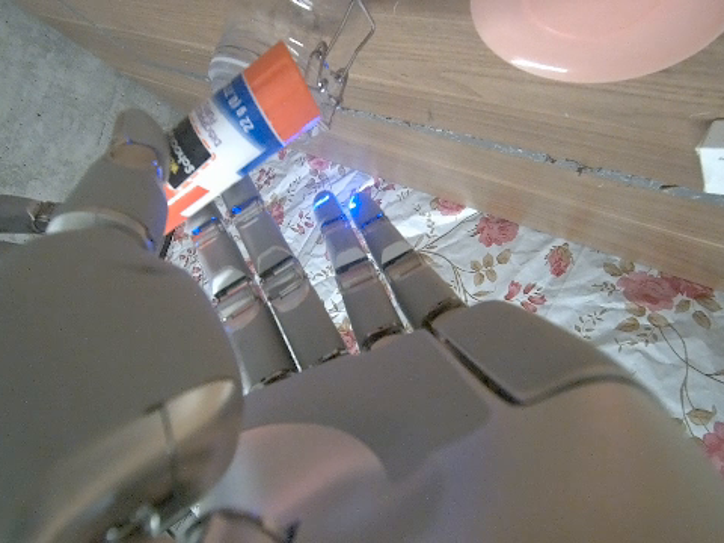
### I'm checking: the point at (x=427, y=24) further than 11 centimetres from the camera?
Yep.

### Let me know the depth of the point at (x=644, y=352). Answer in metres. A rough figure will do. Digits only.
0.50

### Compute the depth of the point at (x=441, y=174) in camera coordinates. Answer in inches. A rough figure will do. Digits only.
19

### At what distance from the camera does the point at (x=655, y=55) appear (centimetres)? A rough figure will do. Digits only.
17

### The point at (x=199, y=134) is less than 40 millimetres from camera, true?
Nope.

